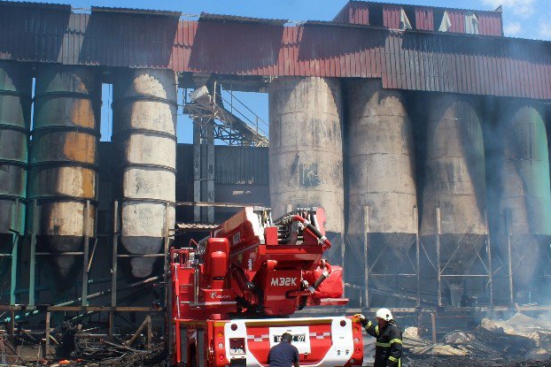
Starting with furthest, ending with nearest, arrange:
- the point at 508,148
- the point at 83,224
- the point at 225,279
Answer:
the point at 508,148, the point at 83,224, the point at 225,279

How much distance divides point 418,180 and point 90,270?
14162 mm

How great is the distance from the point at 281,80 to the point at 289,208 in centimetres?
542

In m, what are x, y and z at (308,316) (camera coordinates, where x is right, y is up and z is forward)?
(0.53, -2.13, 10.80)

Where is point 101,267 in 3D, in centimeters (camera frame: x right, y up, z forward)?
(-709, -343, 2712)

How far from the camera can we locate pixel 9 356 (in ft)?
65.7

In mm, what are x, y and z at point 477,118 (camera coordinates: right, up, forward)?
(8571, 2742, 28950)

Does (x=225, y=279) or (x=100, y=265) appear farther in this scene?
(x=100, y=265)

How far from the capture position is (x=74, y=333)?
22271mm

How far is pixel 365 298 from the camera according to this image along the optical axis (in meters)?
26.4

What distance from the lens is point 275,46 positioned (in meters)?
28.0

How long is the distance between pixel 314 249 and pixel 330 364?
1679 millimetres

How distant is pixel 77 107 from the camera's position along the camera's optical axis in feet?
82.6

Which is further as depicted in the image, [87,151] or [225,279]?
[87,151]

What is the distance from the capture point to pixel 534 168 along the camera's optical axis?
28.9m

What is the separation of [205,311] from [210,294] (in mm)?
422

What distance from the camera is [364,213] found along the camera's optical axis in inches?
1068

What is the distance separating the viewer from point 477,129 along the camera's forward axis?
28.6 metres

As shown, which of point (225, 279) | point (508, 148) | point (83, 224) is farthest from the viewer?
point (508, 148)

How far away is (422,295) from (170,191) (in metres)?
11.5

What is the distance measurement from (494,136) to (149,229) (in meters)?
15.5

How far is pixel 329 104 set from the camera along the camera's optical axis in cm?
2756

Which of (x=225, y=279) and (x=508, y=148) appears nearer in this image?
(x=225, y=279)
